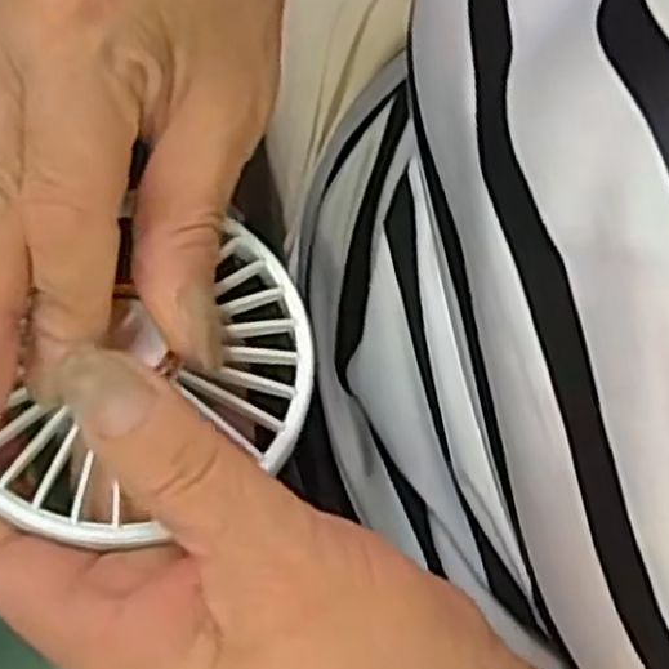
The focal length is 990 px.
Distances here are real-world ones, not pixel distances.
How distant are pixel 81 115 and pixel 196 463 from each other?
72 millimetres

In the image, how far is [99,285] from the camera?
0.202m

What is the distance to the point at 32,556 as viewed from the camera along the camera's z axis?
0.205 m

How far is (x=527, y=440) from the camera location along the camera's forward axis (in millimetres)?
231

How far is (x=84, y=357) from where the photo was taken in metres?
0.192

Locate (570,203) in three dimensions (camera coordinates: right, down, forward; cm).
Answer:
(4.8, -2.8, 21.1)

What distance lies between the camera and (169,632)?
0.616 feet

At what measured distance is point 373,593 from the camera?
18.7cm

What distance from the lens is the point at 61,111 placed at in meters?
0.187

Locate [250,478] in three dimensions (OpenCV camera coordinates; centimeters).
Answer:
(-1.6, 2.7, 18.9)

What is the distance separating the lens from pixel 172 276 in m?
0.211

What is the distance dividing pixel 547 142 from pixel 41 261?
0.108 m

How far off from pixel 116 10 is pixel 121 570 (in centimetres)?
11.4

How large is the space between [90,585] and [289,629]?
0.043 m

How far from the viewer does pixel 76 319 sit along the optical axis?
204 mm

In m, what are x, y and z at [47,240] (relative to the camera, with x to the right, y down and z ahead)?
(-0.058, -0.019, 0.193)
